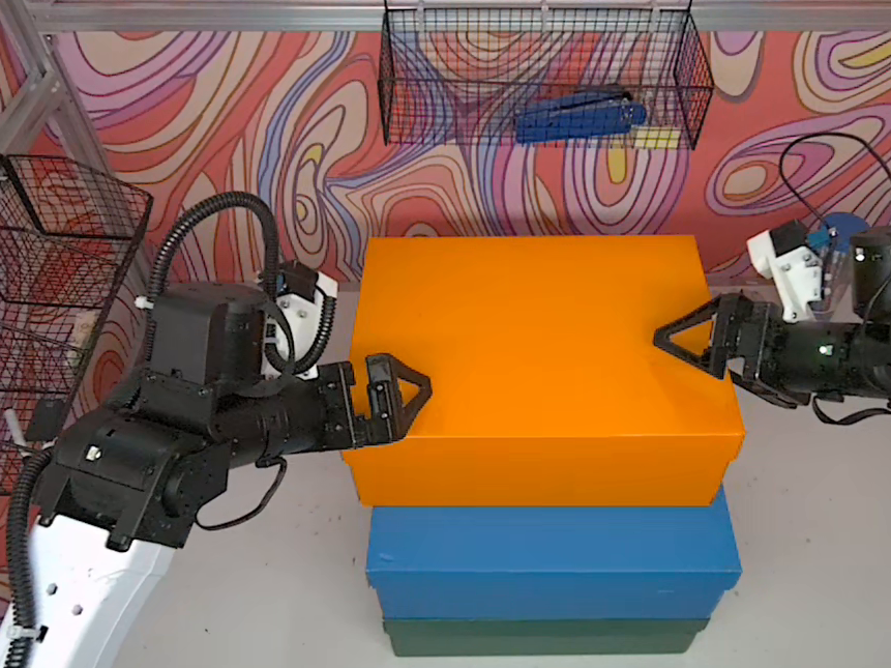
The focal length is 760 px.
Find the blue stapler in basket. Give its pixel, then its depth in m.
(618, 114), 0.879 m
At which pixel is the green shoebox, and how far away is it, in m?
(445, 637), 0.796 m
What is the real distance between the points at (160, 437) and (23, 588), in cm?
10.5
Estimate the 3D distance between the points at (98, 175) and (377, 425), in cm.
51.7
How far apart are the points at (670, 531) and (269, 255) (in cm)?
43.1
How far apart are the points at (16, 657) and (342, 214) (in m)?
0.869
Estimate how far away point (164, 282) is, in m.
0.465
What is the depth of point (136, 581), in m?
0.414
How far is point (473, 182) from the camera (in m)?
1.130
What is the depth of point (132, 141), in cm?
106.4
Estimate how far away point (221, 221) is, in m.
1.174
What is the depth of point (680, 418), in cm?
62.6
